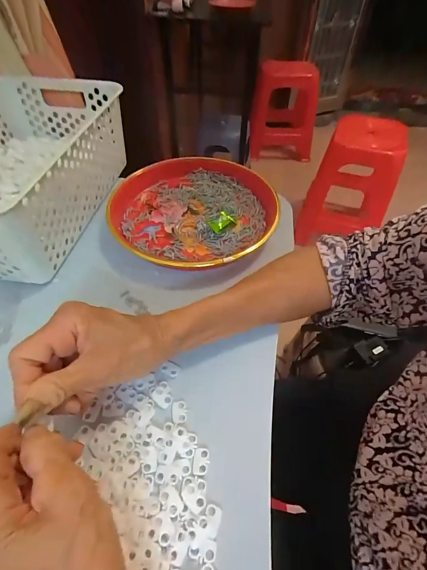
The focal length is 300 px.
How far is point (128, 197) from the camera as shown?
0.43 metres

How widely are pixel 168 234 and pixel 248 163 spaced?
2078mm

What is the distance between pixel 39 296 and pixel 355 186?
1616 millimetres

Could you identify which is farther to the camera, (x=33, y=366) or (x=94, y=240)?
(x=94, y=240)

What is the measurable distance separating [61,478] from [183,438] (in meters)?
0.10

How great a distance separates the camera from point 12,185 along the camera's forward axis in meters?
0.31

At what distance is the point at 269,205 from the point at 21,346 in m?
0.34

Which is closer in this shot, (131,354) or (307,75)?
(131,354)

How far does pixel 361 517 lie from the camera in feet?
0.95

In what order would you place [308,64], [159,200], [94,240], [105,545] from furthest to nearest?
1. [308,64]
2. [159,200]
3. [94,240]
4. [105,545]

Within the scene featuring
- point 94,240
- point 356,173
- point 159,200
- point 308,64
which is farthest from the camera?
point 308,64

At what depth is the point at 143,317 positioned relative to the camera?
0.797 feet

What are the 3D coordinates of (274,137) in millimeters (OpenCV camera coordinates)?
(434, -1044, 2134)

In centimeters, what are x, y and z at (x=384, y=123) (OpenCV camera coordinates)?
(72.1, -68.1, 127.6)

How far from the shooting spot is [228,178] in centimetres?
46.8

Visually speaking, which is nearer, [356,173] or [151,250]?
[151,250]

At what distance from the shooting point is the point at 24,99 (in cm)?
47.1

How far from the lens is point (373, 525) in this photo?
284 mm

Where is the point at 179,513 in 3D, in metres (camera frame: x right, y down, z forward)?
(-0.024, 0.160, 0.212)

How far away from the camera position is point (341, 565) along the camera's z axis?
373mm

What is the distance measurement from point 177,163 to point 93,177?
0.13 metres

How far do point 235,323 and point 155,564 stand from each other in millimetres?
175

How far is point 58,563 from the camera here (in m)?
0.14
